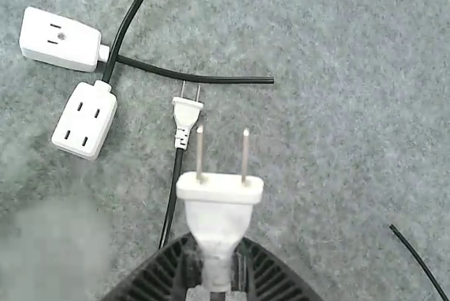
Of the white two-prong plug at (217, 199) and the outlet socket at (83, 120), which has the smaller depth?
white two-prong plug
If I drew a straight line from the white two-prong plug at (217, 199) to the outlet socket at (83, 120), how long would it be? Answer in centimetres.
17.5
